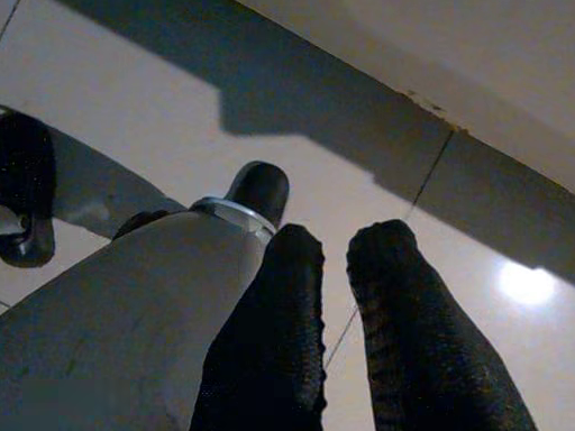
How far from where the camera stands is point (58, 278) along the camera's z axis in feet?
0.43

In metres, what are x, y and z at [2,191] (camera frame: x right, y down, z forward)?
(-0.359, -0.031, 0.582)

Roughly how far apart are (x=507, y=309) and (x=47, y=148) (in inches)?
25.72

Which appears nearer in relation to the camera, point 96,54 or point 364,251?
point 364,251

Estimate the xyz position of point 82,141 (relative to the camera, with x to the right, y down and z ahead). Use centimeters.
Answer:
(-26.8, -9.7, 59.8)

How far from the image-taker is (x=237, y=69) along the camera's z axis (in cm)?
58.3

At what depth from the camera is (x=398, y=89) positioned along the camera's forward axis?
524 mm

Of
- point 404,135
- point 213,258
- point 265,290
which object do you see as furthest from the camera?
point 404,135

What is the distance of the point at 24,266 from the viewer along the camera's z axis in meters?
0.60

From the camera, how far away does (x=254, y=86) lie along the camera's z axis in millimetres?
585

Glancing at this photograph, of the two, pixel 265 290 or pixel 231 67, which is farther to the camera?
pixel 231 67

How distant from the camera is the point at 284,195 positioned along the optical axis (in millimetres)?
594

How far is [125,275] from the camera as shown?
0.13 meters

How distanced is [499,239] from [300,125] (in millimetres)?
313

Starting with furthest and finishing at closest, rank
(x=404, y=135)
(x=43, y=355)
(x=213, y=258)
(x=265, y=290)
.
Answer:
(x=404, y=135), (x=213, y=258), (x=43, y=355), (x=265, y=290)

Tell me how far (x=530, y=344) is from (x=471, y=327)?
0.66 meters

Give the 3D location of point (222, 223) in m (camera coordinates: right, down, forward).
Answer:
(-0.030, 0.004, 0.213)

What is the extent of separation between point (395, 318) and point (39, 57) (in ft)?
2.13

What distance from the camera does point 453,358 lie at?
6.0 centimetres

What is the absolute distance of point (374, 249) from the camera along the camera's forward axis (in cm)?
8.7

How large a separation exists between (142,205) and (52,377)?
53.2 centimetres

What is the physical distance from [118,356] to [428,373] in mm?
76

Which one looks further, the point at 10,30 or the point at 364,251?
the point at 10,30
